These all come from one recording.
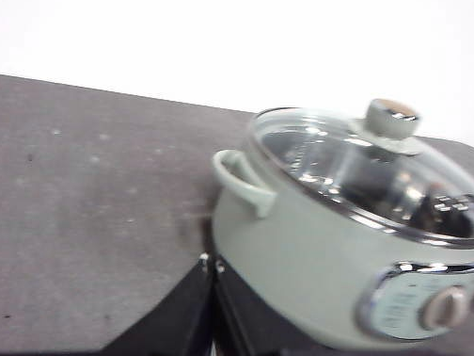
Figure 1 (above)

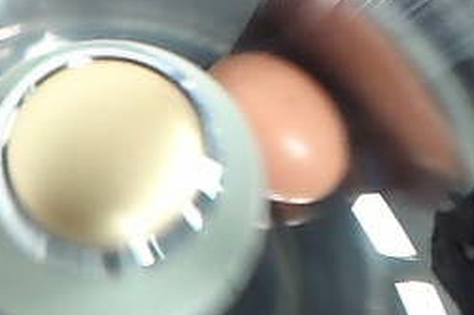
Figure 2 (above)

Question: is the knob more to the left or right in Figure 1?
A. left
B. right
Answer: B. right

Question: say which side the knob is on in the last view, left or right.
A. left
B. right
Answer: A. left

